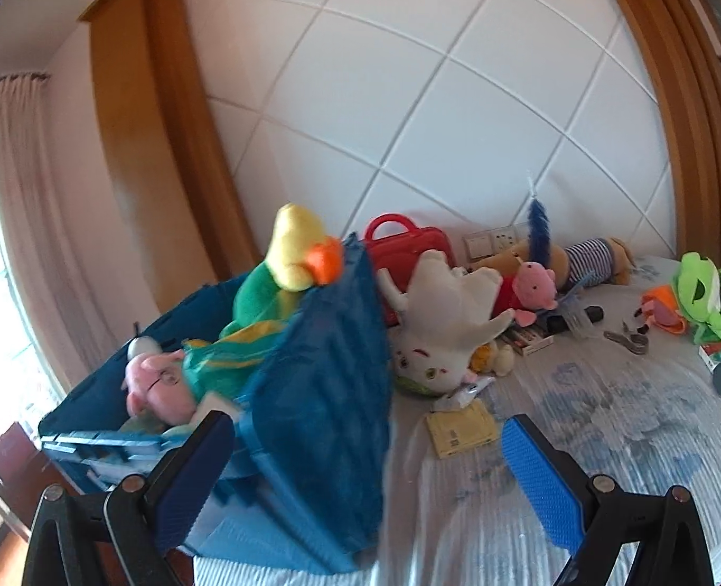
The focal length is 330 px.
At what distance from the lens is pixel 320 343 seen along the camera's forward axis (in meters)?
0.27

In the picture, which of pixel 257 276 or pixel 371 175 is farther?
pixel 371 175

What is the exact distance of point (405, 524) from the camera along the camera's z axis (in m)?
0.34

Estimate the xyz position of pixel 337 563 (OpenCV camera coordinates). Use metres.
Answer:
(-0.027, 0.301, 0.271)

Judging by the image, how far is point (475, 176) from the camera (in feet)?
2.88

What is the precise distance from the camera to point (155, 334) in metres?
0.53

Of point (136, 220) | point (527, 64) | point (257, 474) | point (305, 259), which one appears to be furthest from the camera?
point (136, 220)

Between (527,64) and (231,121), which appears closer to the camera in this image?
(527,64)

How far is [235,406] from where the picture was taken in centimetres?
24.0

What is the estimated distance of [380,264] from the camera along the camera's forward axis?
843 mm

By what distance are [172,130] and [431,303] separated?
923 mm

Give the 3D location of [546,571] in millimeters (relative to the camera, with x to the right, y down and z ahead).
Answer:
(208, 301, 211)

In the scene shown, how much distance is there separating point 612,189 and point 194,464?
1.22m

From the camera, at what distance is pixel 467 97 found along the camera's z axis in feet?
2.60

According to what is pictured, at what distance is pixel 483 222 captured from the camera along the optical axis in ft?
3.02

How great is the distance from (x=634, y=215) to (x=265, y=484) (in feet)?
4.16

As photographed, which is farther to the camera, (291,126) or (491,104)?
(291,126)

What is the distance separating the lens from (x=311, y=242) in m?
0.37

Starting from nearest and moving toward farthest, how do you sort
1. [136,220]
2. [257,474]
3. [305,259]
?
[257,474] → [305,259] → [136,220]

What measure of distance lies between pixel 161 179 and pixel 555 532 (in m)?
1.09

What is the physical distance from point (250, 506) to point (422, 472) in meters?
0.29

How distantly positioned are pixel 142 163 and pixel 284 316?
2.838 ft

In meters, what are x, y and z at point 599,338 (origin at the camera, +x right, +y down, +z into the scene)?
(0.509, 0.086, 0.548)
